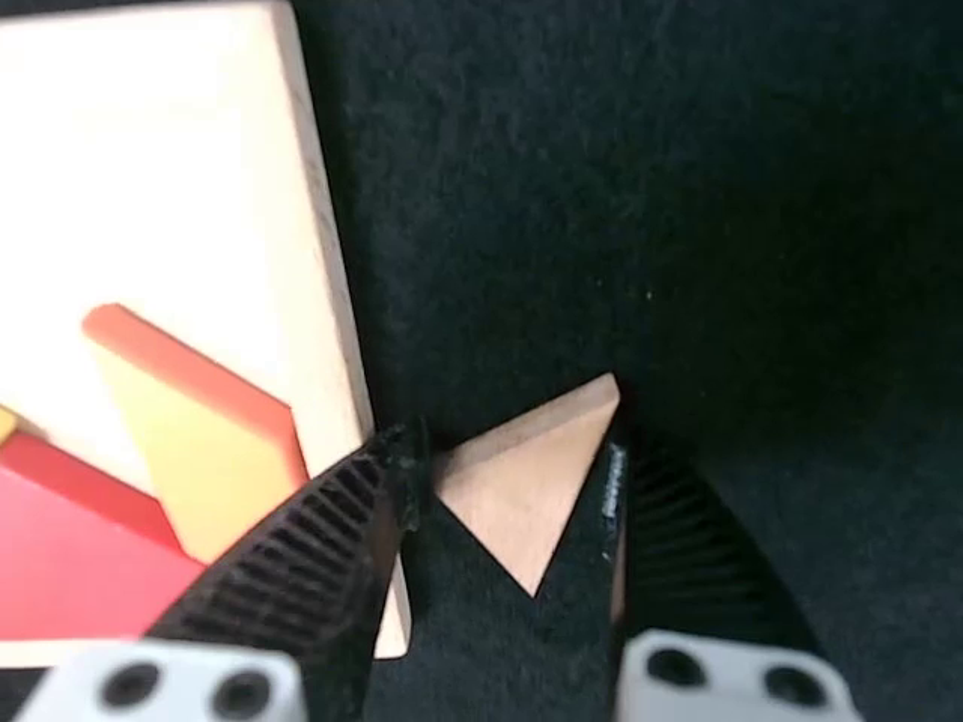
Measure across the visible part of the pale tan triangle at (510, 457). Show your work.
Actual size ≈ 2.1 cm
Endpoints: (469, 440), (580, 488)
Apparent size = √((580 - 469)² + (488 - 440)²) = 121 px
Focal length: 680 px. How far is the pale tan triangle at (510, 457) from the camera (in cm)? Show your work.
Depth = focal length · actual size / apparent size = 680 · 2.1 / 121 = 11.8 cm
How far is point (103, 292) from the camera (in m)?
0.101
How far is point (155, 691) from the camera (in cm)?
7.4
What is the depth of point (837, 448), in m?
0.117
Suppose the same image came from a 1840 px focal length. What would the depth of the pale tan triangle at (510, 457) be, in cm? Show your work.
Depth = focal length · actual size / apparent size = 1840 · 2.1 / 121 = 31.9 cm
